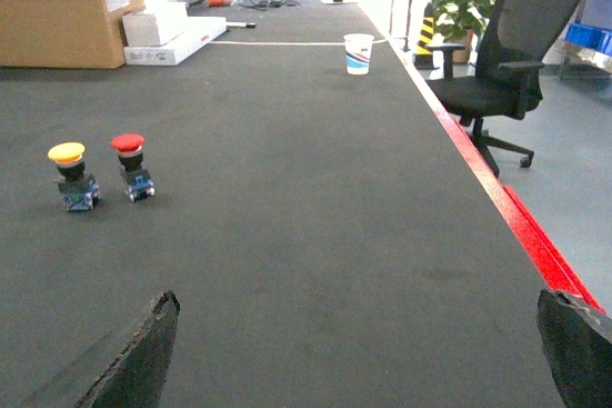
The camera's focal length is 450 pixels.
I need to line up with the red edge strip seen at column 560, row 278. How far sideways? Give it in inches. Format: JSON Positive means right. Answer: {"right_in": 9.4}
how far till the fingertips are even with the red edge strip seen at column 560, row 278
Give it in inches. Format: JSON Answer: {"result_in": 11.3}
